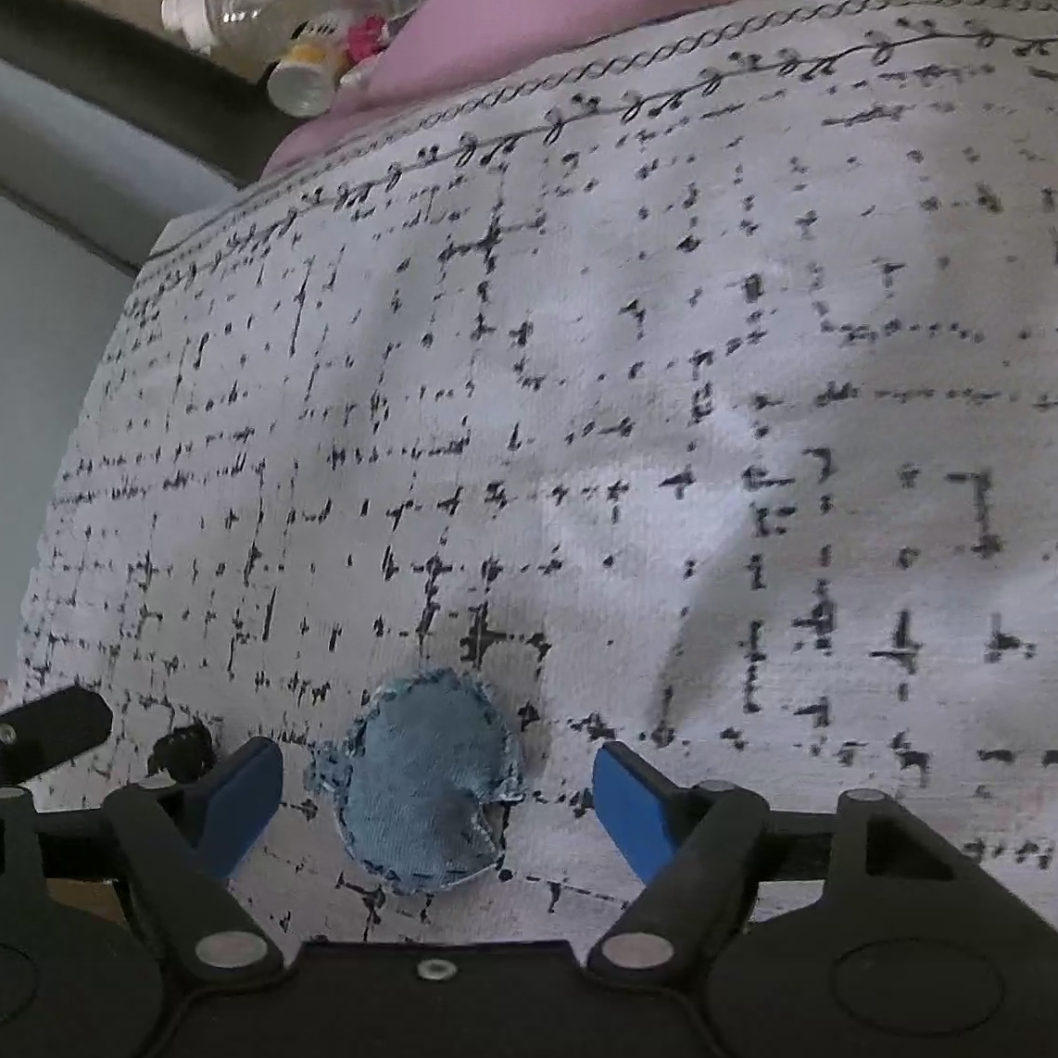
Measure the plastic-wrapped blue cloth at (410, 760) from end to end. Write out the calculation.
Physical size ≈ 5.7 cm
Opposite edges: (372, 699), (481, 871)
Size in the image = √((481 − 372)² + (871 − 699)²) = 204 px
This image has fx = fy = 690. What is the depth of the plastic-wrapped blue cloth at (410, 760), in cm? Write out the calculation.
Distance from the camera = focal length × physical size ÷ size in the image = 690 × 5.7 ÷ 204 = 19.3 cm
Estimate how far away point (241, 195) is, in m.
0.410
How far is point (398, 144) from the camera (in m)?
0.287
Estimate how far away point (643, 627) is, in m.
0.169
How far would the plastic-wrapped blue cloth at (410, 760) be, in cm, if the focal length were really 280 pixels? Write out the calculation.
Distance from the camera = focal length × physical size ÷ size in the image = 280 × 5.7 ÷ 204 = 7.8 cm
